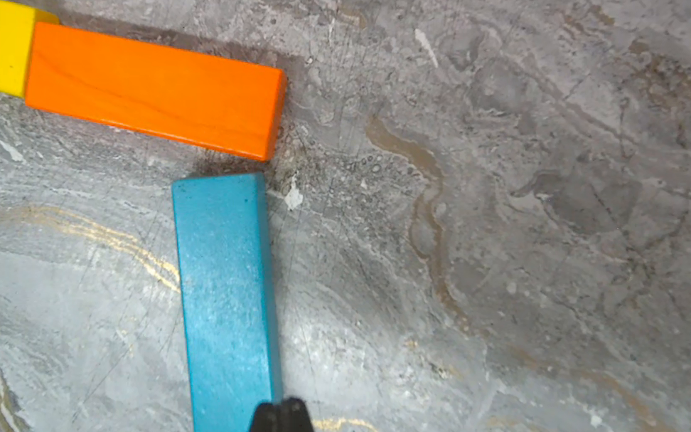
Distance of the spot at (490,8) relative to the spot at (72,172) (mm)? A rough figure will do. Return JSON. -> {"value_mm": 159}
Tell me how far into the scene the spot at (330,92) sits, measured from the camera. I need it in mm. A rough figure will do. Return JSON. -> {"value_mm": 163}
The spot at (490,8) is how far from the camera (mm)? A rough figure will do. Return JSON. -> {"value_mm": 158}
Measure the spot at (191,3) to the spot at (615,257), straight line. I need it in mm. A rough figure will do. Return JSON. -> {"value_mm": 164}
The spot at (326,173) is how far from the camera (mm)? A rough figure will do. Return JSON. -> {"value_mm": 167}
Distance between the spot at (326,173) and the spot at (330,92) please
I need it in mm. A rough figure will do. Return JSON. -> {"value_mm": 26}
